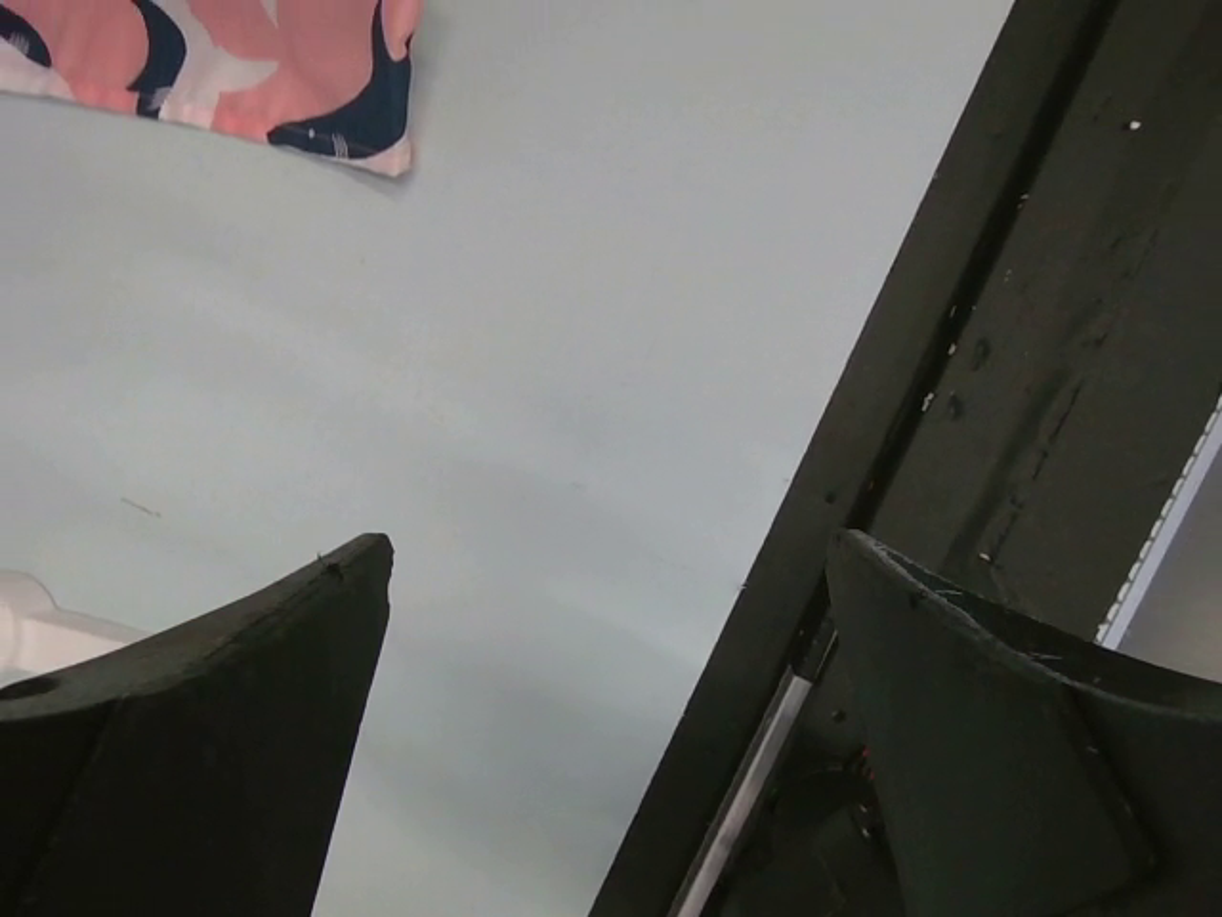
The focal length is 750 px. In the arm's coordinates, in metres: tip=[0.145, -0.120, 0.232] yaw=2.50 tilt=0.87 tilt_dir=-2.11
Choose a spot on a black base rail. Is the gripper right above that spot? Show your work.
Black base rail: at (993, 383)
Where the gripper would land: (669, 493)
Gap right in the picture ≈ 0.155 m
Gap up in the picture ≈ 0.052 m
Picture right, in the arm's axes = (cos(yaw), sin(yaw)) = (cos(2.50), sin(2.50)) = (-0.801, 0.598)
Picture up, in the arm's axes = (-sin(yaw), cos(yaw)) = (-0.598, -0.801)
Move = gap right × picture right + gap up × picture up = 0.155 × (-0.801, 0.598) + 0.052 × (-0.598, -0.801) = (-0.155, 0.051) m
New position = tip + move = (0.145, -0.120) + (-0.155, 0.051) = (-0.010, -0.069) m
Distance to move = √((-0.155)² + 0.051²) = 0.163 m
Lined up (within 0.02 m)? 0.163 ≥ 0.02, so no
